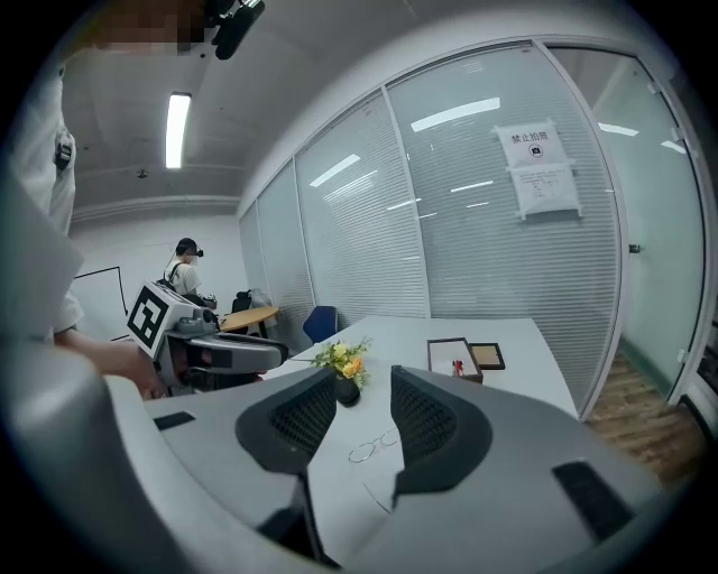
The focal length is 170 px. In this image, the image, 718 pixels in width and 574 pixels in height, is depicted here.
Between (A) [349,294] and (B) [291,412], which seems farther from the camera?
(A) [349,294]

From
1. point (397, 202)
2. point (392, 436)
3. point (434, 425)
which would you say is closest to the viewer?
point (434, 425)

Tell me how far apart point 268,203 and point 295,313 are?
5.069 ft

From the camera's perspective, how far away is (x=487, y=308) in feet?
2.573

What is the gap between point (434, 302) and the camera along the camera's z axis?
0.957 meters

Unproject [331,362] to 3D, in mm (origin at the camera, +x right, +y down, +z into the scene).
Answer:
(-107, 259, 536)

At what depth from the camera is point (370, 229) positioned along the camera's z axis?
3.704 feet

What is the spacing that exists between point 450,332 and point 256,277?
3.047 meters

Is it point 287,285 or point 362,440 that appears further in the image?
point 287,285

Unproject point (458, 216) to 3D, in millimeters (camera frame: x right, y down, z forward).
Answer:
(502, -365, 798)

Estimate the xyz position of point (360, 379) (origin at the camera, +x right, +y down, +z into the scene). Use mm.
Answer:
(-8, 284, 475)

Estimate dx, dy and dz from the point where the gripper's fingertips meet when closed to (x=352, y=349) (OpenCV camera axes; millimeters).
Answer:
(-29, 162, 446)

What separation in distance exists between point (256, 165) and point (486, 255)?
10.527 feet

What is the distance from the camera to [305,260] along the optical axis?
5.373ft

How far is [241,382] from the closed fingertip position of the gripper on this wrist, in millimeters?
176

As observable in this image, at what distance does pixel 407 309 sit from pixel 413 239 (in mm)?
442

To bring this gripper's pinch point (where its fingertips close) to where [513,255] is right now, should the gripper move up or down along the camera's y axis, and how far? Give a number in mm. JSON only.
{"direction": "up", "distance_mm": 203}

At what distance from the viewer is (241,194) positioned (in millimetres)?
2629

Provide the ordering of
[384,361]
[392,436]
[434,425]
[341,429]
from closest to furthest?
[434,425] → [392,436] → [341,429] → [384,361]

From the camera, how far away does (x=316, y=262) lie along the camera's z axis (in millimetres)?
1547

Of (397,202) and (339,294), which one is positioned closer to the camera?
(397,202)

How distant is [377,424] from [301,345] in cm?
199.5

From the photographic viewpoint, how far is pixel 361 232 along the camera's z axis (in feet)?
3.872

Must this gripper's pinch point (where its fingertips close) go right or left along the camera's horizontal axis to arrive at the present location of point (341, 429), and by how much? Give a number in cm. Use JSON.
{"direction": "left", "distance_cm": 4.6}

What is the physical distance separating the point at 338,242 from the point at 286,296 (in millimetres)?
1168

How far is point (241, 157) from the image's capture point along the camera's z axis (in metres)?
2.290

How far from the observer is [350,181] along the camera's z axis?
115.6cm
